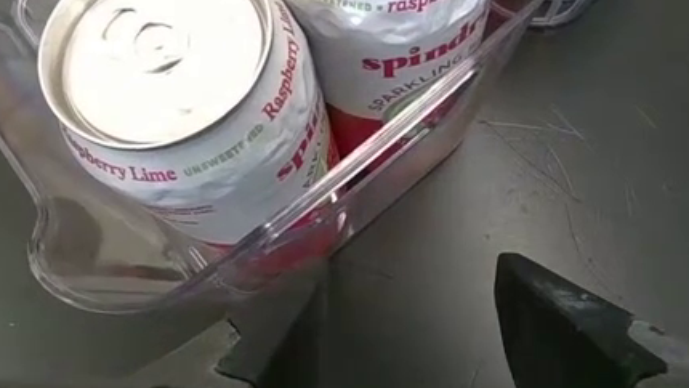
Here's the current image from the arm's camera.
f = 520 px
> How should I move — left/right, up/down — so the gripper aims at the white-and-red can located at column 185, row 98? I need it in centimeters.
4.9 cm left and 3.5 cm up in the gripper's own frame.
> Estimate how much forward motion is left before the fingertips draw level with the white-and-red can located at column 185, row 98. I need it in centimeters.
1.6 cm forward.
